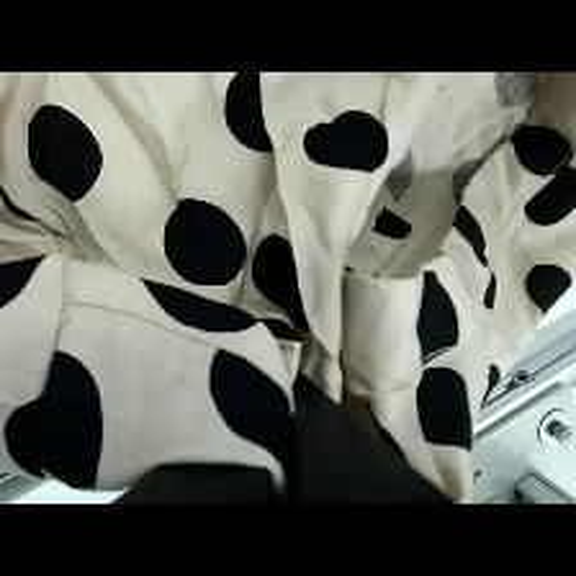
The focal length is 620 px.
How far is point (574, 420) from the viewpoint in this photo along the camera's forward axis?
11.73 inches

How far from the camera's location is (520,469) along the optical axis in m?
0.296

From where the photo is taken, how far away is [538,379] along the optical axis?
0.289 meters

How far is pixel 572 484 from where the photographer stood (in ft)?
1.009

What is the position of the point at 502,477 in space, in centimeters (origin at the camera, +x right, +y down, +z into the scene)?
(11.2, 8.6, 29.5)

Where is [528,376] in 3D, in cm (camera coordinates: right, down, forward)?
(12.1, 3.7, 28.7)

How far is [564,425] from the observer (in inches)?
11.66

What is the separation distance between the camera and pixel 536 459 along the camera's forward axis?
29.7cm

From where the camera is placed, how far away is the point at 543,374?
11.41 inches

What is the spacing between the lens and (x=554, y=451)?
0.299m

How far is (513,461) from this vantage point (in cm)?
29.3
